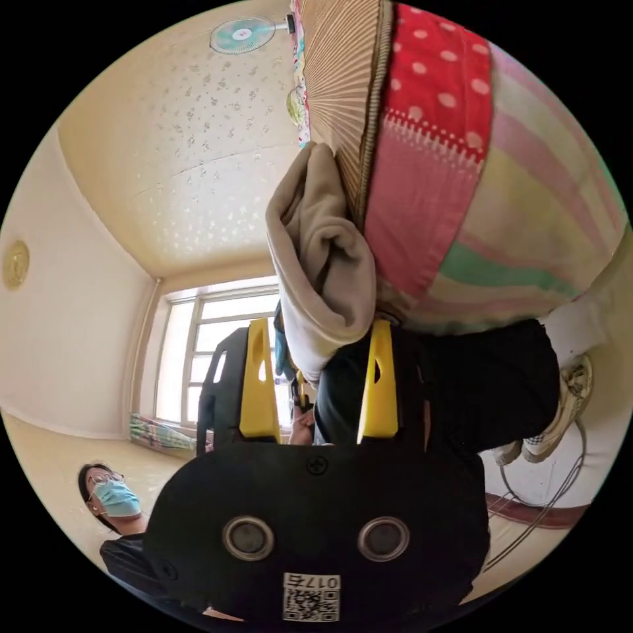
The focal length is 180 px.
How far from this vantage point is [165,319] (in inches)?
92.31

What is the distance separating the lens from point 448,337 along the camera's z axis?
0.21 metres

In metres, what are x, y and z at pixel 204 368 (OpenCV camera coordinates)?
(-1.418, 0.563, 2.018)

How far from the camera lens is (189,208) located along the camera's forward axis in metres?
1.47

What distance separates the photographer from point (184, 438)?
1379 millimetres

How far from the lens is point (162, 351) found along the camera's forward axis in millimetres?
2170

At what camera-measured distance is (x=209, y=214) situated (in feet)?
5.25

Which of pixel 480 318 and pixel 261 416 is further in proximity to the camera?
pixel 480 318

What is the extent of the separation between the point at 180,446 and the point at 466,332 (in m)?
2.36

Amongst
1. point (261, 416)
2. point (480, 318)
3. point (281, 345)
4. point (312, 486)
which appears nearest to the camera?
point (312, 486)

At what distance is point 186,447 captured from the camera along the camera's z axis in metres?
1.35

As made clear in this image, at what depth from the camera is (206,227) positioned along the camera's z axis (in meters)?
1.74

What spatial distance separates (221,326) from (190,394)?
981mm

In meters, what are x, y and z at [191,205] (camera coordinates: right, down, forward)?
(-1.322, -1.236, 1.436)

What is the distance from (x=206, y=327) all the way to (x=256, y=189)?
5.989ft

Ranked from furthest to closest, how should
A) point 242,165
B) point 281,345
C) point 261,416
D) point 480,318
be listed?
point 242,165, point 281,345, point 480,318, point 261,416

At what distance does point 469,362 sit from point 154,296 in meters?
3.50

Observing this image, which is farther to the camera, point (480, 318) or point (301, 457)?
point (480, 318)

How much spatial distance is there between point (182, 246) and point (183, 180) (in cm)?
93.8

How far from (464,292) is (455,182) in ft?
0.29

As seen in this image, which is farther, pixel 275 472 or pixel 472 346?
pixel 472 346

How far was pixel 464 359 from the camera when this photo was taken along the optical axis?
19.4 centimetres

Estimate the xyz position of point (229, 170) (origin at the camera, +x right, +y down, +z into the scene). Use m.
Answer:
(-0.800, -1.380, 1.216)
